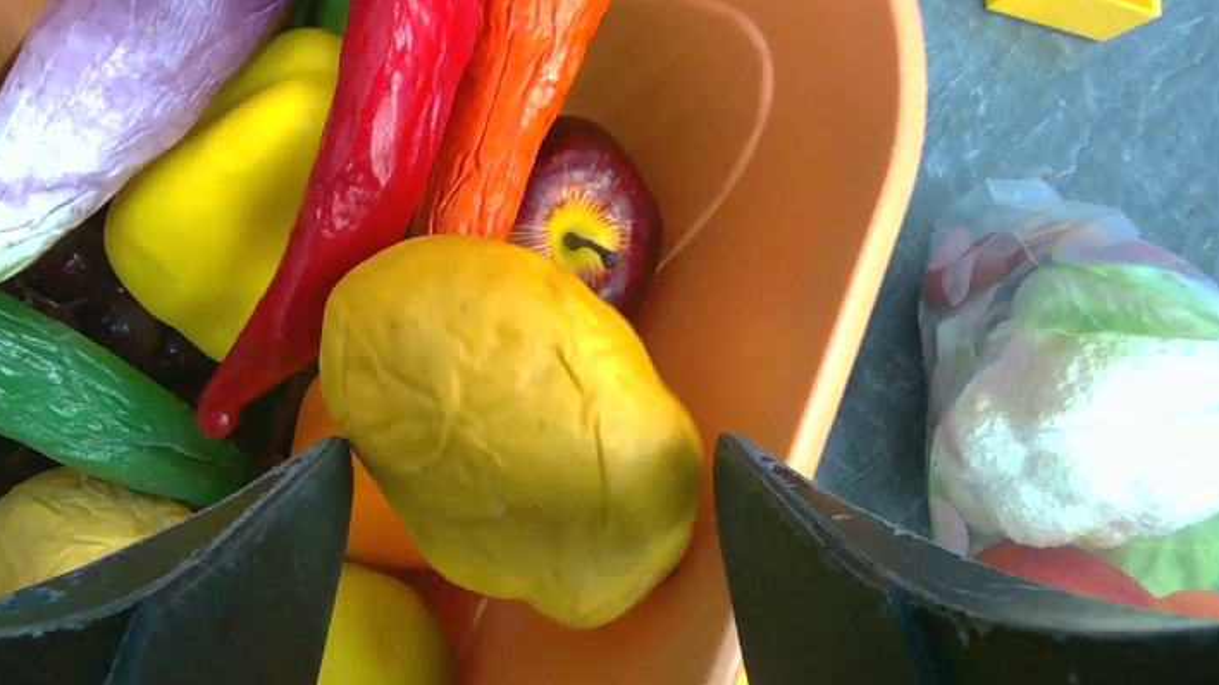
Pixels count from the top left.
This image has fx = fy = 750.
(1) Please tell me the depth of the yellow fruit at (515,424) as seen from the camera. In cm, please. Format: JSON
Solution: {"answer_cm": 13.6}
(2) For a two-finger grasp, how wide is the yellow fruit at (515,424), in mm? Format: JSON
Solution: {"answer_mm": 58}
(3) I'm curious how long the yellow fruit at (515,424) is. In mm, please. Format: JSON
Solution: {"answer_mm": 84}
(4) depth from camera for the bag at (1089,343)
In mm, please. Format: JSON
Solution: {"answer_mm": 229}
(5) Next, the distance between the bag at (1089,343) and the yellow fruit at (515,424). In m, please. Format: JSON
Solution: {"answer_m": 0.199}
